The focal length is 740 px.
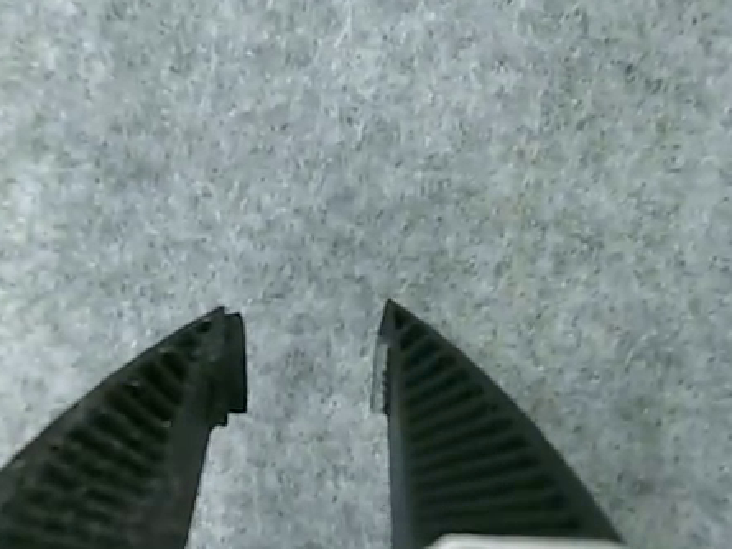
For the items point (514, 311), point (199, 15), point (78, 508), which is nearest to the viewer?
point (78, 508)

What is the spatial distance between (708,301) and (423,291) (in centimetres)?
5.8

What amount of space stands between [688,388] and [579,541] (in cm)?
8.5

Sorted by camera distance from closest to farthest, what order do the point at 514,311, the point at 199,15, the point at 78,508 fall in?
the point at 78,508, the point at 199,15, the point at 514,311

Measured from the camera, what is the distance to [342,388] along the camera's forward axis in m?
0.144

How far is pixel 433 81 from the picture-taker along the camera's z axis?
13.7cm

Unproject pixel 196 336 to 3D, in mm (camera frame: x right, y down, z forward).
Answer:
(-27, 10, 119)

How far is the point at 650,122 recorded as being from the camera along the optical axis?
147 mm

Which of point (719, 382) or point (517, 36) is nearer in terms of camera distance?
point (517, 36)

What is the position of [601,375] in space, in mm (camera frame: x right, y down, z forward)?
(46, 20, 154)

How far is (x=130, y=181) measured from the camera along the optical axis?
0.127 metres

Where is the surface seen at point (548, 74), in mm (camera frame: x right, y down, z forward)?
(34, -37, 141)

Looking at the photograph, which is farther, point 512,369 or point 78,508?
point 512,369

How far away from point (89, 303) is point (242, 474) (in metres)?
0.044

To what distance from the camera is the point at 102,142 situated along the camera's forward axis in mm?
125

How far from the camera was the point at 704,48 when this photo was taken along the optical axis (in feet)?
0.479

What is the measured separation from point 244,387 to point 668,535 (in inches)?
3.77

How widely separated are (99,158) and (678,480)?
0.131 m

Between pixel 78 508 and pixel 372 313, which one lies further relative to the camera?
pixel 372 313

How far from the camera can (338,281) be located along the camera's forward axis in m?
0.140

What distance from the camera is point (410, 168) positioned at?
13.9 cm

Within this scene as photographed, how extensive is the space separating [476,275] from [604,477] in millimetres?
50

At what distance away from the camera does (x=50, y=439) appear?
3.66 inches
